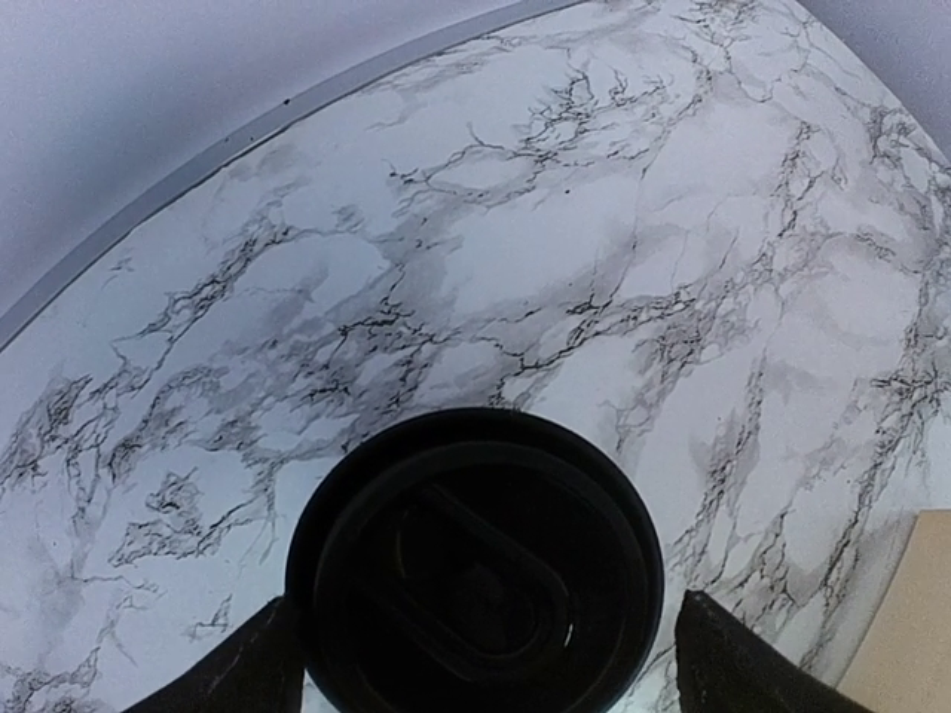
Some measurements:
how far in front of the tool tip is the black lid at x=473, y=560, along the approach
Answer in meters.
0.011m.
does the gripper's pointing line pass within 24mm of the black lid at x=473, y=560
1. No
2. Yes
2
